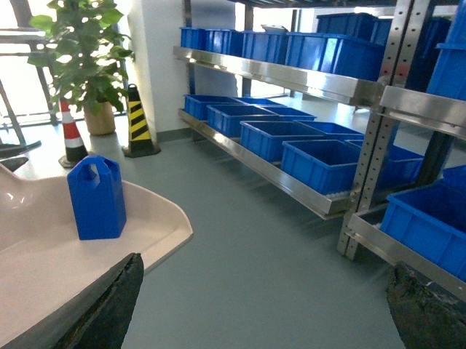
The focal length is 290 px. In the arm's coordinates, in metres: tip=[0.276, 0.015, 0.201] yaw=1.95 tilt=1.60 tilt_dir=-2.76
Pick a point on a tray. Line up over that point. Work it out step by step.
Tray: pixel (44, 254)
Where the gripper would land: below the image
Offset right in the image ≈ -0.214 m
Offset up in the image ≈ 0.146 m
Image right, in the arm's axes = (cos(yaw), sin(yaw)) = (cos(1.95), sin(1.95)) = (-0.370, 0.929)
Image up, in the arm's axes = (-sin(yaw), cos(yaw)) = (-0.929, -0.370)
Move = offset right × image right + offset up × image up = -0.214 × (-0.370, 0.929) + 0.146 × (-0.929, -0.370) = (-0.056, -0.253) m
Goal = tip + move = (0.276, 0.015) + (-0.056, -0.253) = (0.220, -0.238) m
Length of the move = √((-0.056)² + (-0.253)²) = 0.259 m
Already lined up (within 0.02 m)? 0.259 ≥ 0.02, so no
